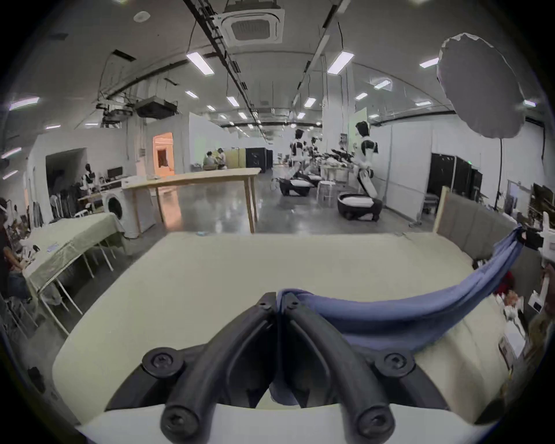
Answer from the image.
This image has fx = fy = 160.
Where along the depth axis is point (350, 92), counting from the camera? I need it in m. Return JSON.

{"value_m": 4.2}

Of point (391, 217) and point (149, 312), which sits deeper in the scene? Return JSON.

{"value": "point (391, 217)"}

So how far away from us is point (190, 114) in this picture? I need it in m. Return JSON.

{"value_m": 5.0}

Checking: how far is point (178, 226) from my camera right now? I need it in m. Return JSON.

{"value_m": 2.2}

